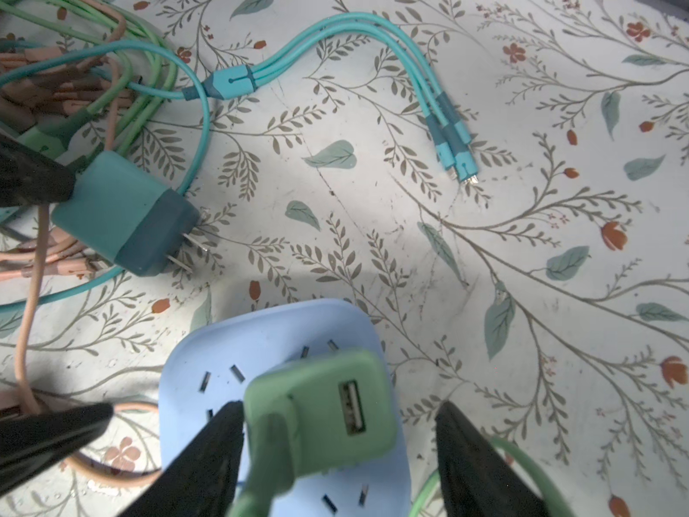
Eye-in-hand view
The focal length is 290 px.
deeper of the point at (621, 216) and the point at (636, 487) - The point at (621, 216).
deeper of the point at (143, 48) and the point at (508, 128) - The point at (508, 128).
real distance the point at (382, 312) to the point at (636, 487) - 6.0 inches.
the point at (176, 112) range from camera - 6.9 inches.
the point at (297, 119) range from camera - 7.1 inches.
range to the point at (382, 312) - 6.4 inches.
